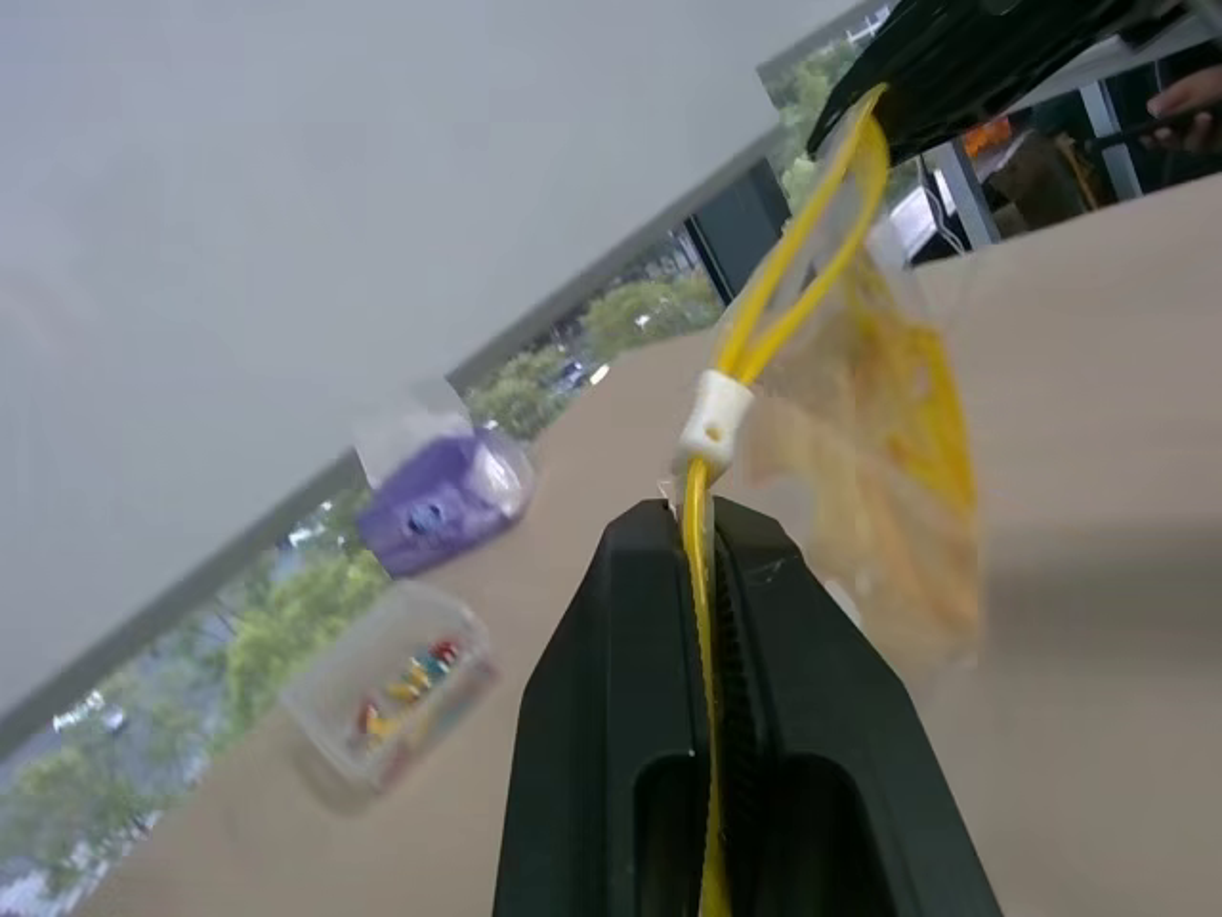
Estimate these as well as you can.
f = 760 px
1. How long is it, the purple tissue pack located at 464,488?
139 mm
2. Is the purple tissue pack located at 464,488's width under 36 mm? Return a boolean.
false
3. Tell me the distance from the viewpoint to the purple tissue pack located at 464,488.
570 mm
